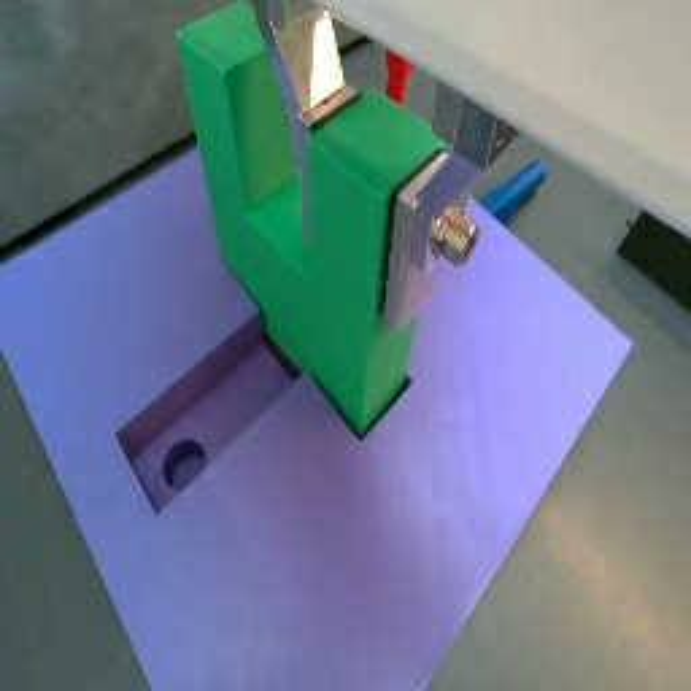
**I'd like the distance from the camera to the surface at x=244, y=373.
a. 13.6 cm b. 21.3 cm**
b. 21.3 cm

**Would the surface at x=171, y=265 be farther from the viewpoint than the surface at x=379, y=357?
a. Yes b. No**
a. Yes

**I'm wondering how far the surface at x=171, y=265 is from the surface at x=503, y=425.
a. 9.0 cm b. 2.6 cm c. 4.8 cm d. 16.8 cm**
d. 16.8 cm

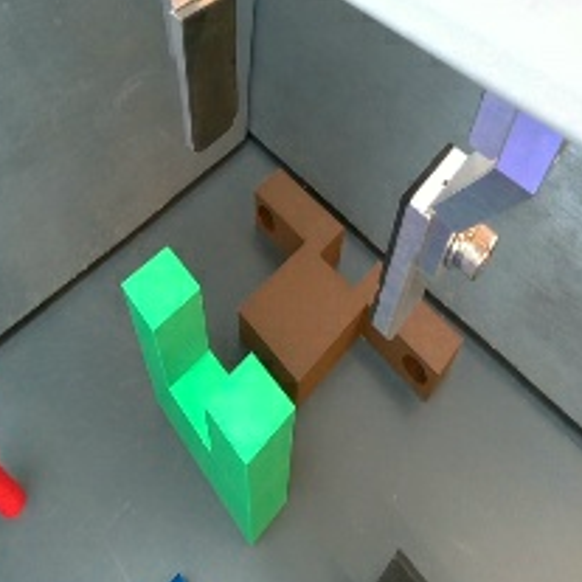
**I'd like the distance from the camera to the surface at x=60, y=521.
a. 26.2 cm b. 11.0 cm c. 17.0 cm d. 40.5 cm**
a. 26.2 cm

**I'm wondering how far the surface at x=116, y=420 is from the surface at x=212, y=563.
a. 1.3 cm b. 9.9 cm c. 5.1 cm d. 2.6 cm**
b. 9.9 cm

